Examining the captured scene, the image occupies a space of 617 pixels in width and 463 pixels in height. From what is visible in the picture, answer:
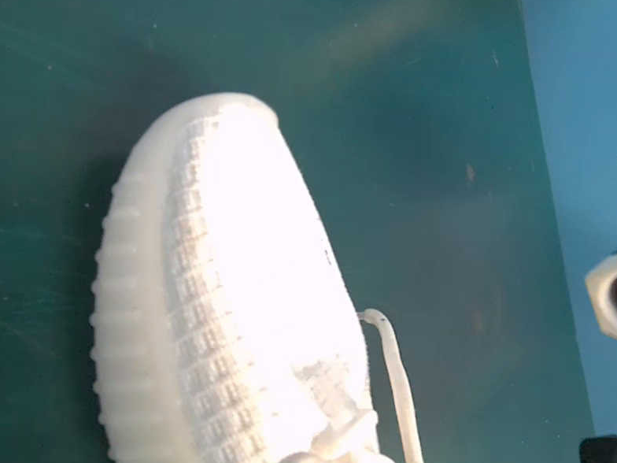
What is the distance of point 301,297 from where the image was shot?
0.491 ft

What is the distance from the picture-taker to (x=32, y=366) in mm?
121

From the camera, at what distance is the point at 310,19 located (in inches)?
9.54

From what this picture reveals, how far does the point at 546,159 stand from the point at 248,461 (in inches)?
24.25

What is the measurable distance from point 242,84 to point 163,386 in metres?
0.111

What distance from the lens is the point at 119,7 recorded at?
0.162 m

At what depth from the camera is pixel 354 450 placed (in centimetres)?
13.0

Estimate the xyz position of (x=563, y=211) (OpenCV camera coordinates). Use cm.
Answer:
(31.4, -2.0, 62.7)

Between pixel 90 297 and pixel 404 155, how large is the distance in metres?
0.198

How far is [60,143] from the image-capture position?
0.139 metres

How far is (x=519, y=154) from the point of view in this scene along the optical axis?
498 millimetres

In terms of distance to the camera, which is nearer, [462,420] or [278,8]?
[278,8]

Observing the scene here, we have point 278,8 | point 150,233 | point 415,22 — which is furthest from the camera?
point 415,22

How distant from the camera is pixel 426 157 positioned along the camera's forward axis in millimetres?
314

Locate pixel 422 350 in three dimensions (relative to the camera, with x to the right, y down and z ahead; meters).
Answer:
(0.060, 0.059, 0.268)

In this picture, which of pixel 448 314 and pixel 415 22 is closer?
pixel 448 314

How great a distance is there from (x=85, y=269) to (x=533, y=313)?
1.331ft

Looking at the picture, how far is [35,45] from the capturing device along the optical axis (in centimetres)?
14.0

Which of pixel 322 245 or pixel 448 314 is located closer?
pixel 322 245

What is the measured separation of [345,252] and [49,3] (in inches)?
5.17

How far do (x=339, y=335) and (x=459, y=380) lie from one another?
0.163 metres

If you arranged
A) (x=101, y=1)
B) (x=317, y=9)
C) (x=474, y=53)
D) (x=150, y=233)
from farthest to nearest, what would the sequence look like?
1. (x=474, y=53)
2. (x=317, y=9)
3. (x=101, y=1)
4. (x=150, y=233)

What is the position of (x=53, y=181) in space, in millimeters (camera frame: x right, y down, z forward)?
(-60, -10, 135)
